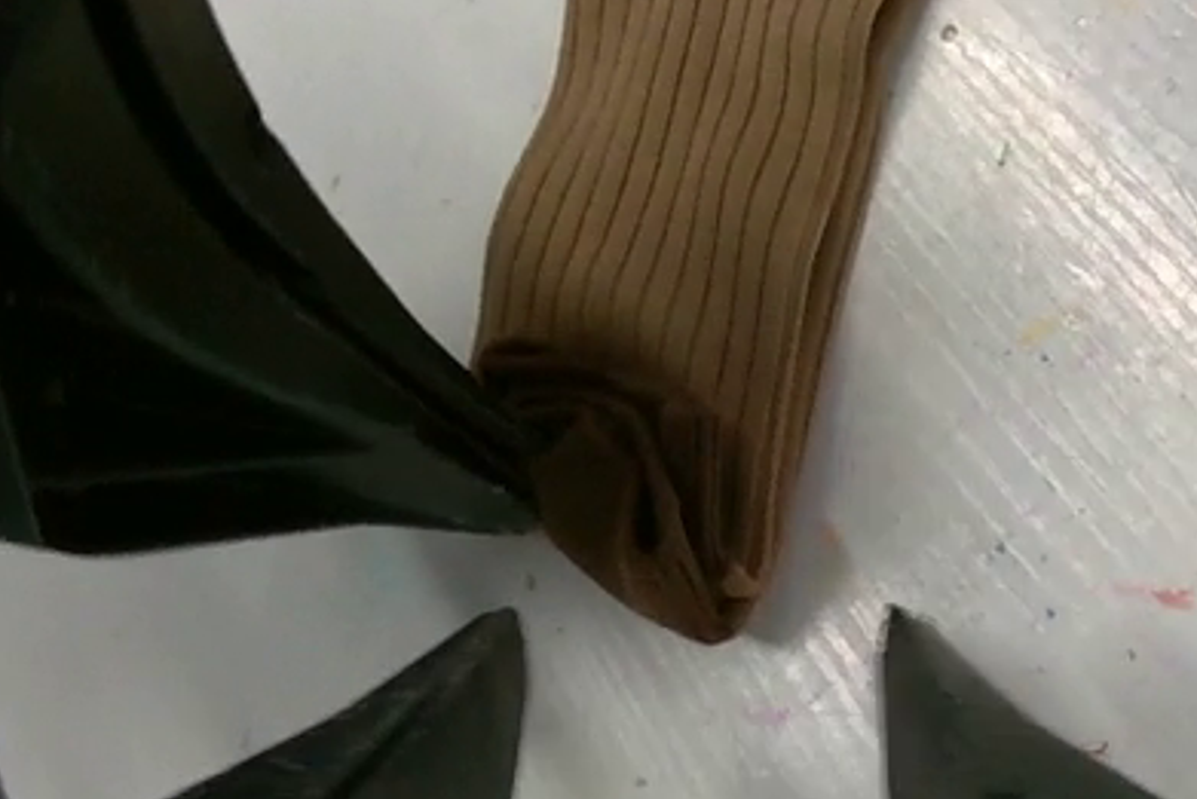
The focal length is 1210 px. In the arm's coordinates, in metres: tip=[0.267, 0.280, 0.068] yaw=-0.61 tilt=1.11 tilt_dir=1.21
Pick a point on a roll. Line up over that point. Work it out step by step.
Roll: at (641, 491)
Spot straight below the gripper: (872, 664)
Gap right in the picture ≈ -0.034 m
Gap up in the picture ≈ 0.028 m
Picture right, in the arm's axes = (cos(yaw), sin(yaw)) = (cos(-0.61), sin(-0.61)) = (0.820, -0.573)
Picture up, in the arm's axes = (-sin(yaw), cos(yaw)) = (0.573, 0.820)
Move = gap right * picture right + gap up * picture up = -0.034 * (0.820, -0.573) + 0.028 * (0.573, 0.820) = (-0.012, 0.042) m
New position = tip + move = (0.267, 0.280) + (-0.012, 0.042) = (0.255, 0.322) m
Distance to move = sqrt((-0.012)^2 + 0.042^2) = 0.044 m
Lined up before the move (within 0.02 m)? 0.044 >= 0.02, so no
